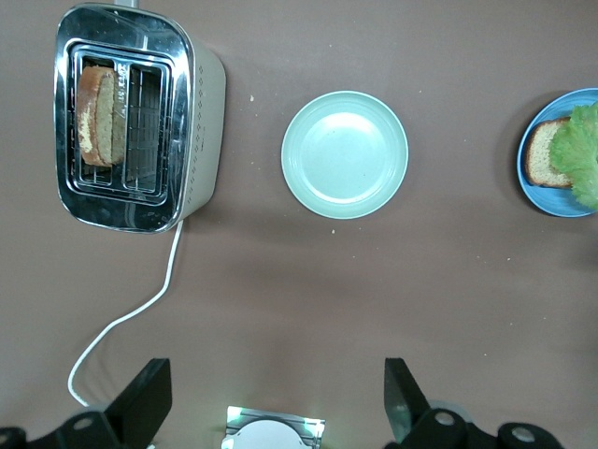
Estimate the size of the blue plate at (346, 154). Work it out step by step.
Physical size ≈ 19.8 cm
Edge pixels: (344, 91), (344, 218)
Size in the image = 218 − 91 = 127 px
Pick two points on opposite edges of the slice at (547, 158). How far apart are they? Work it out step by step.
Physical size ≈ 10.1 cm
Edge pixels: (546, 121), (548, 186)
Size in the image = √((548 − 546)² + (186 − 121)²) = 65 px
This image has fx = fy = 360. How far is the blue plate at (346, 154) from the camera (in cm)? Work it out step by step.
Distance = focal length × physical size ÷ size in the image = 360 × 19.8 ÷ 127 = 56.1 cm
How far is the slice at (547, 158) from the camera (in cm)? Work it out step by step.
Distance = focal length × physical size ÷ size in the image = 360 × 10.1 ÷ 65 = 55.9 cm
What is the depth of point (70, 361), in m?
0.70
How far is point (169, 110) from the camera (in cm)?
40.5
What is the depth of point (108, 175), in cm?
42.4
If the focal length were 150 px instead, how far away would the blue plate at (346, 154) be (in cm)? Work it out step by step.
Distance = focal length × physical size ÷ size in the image = 150 × 19.8 ÷ 127 = 23.4 cm
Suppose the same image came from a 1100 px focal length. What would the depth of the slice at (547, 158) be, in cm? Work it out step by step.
Distance = focal length × physical size ÷ size in the image = 1100 × 10.1 ÷ 65 = 170.9 cm
